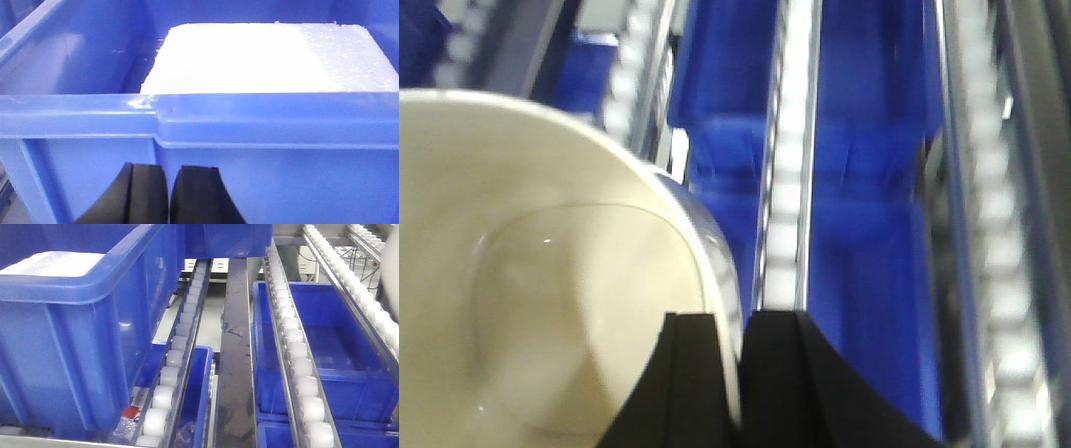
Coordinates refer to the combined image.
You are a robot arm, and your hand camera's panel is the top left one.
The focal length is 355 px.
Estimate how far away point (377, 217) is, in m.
0.201
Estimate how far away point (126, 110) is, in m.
0.158
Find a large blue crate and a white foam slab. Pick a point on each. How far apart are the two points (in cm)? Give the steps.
Large blue crate: pixel (154, 120), depth ≈ 15.6 cm
White foam slab: pixel (269, 59), depth ≈ 38.4 cm
Gap across the image ≈ 13.5 cm
Depth gap = 38.4 − 15.6 = 22.8 cm
Straight-line distance = √(gap across the image² + depth gap²) = √(13.5² + 22.8²) = 26.5 cm
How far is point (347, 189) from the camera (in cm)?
19.0
